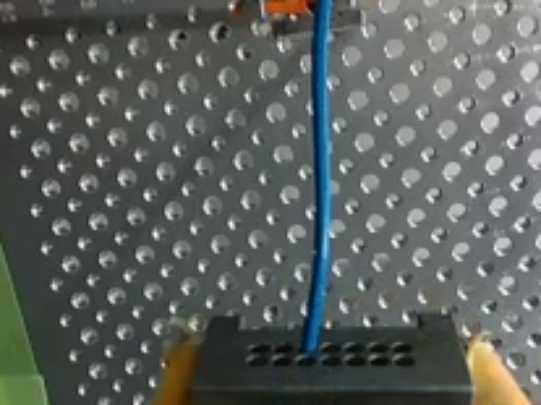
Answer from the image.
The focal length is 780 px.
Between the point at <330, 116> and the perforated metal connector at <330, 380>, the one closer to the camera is the perforated metal connector at <330, 380>.
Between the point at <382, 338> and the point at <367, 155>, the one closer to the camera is the point at <382, 338>.
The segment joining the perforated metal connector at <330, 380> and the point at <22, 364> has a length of 0.356 m.
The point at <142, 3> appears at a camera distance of 0.381 m.
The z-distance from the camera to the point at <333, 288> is 0.395 m.
